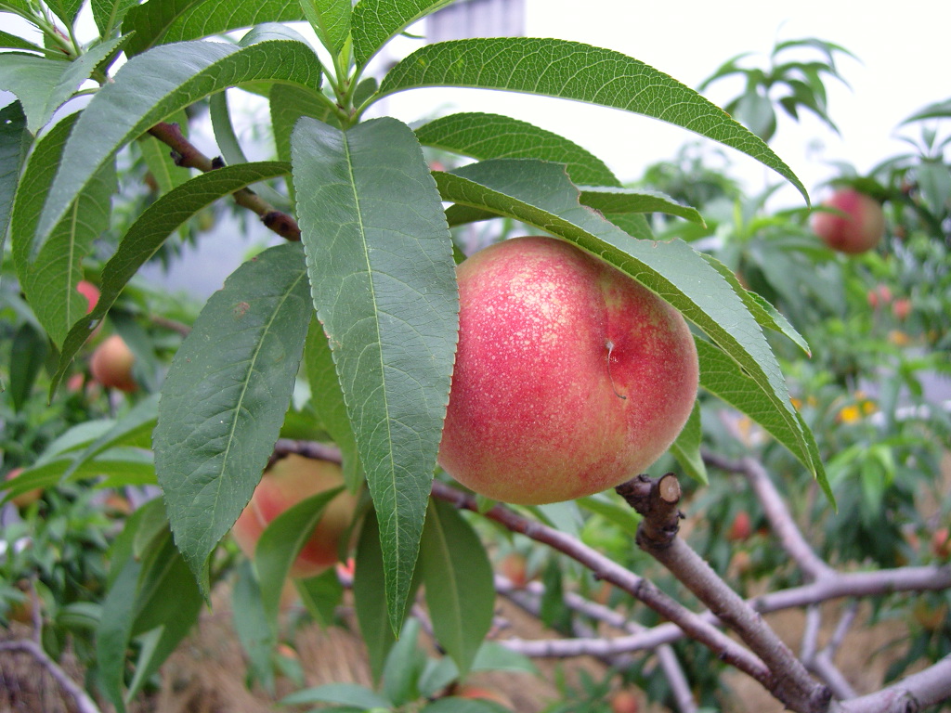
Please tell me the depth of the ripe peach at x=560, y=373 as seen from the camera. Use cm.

Depth: 22.9 cm.

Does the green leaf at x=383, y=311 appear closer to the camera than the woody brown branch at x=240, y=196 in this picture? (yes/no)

yes

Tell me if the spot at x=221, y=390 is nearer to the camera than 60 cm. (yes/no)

yes

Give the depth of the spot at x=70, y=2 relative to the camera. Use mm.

Its depth is about 263 mm.

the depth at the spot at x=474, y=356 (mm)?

It's 233 mm away.

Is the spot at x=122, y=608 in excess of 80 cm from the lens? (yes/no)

no

